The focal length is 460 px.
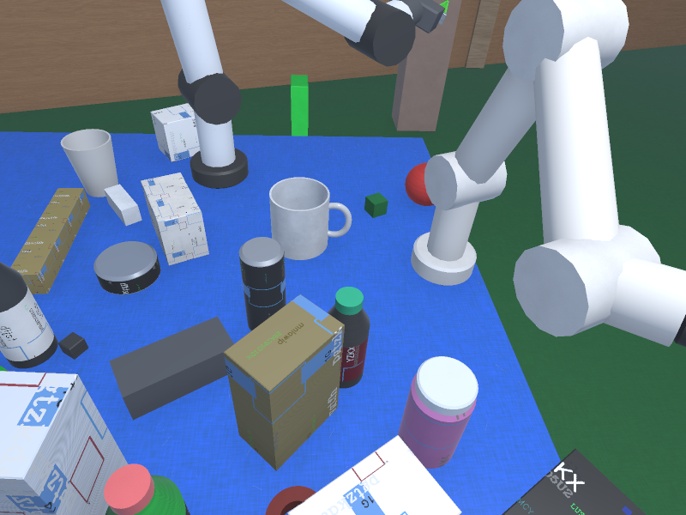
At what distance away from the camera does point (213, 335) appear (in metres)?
0.561

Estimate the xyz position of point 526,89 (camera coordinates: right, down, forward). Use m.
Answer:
(0.188, -0.171, 0.475)

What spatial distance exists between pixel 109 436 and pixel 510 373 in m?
0.463

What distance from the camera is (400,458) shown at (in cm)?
33.1

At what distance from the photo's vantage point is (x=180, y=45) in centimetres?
71.8

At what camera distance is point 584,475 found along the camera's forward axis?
0.281m

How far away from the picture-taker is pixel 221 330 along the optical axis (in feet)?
1.861

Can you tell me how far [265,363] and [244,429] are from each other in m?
0.126

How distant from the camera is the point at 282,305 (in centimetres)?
59.9

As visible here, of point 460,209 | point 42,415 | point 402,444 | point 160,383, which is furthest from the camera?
point 460,209

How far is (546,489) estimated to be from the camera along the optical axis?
274mm

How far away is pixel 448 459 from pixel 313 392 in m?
0.164

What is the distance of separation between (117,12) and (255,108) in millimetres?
787

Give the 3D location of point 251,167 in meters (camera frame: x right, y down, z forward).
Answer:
(-0.184, -0.180, 0.935)

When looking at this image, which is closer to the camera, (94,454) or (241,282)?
(94,454)

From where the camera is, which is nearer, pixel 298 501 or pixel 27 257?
pixel 298 501

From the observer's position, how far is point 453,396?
429mm
